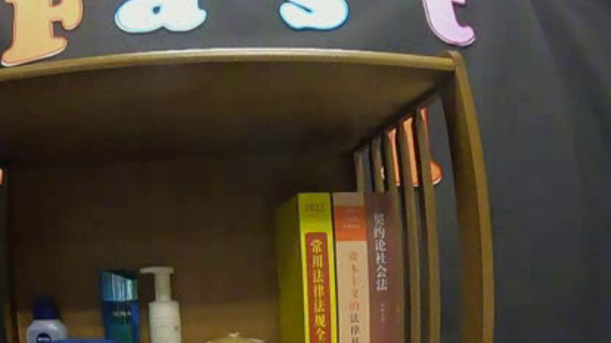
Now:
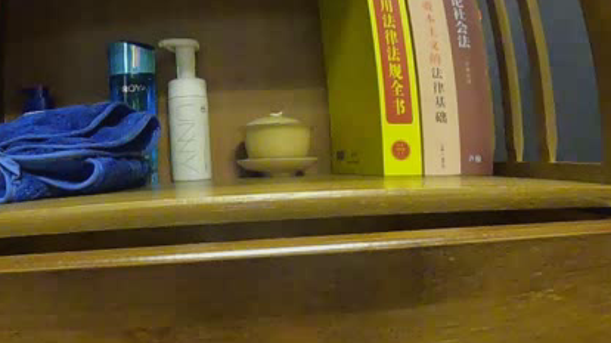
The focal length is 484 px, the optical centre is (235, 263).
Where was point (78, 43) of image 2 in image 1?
[74, 252]
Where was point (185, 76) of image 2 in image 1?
[162, 299]
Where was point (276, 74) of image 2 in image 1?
[236, 289]
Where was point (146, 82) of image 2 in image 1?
[131, 307]
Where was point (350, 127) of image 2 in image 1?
out of view
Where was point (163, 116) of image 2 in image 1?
[145, 334]
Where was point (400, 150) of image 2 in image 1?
out of view
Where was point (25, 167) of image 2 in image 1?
out of view
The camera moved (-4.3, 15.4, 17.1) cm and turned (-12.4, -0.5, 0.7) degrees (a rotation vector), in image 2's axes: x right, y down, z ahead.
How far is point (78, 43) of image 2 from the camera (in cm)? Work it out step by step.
Same point in image 1: (74, 252)
Lens distortion: too large to triangulate
Depth ≈ 53.4 cm
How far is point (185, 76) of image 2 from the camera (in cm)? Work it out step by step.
Same point in image 1: (162, 299)
Lens distortion: too large to triangulate
Depth ≈ 51.2 cm
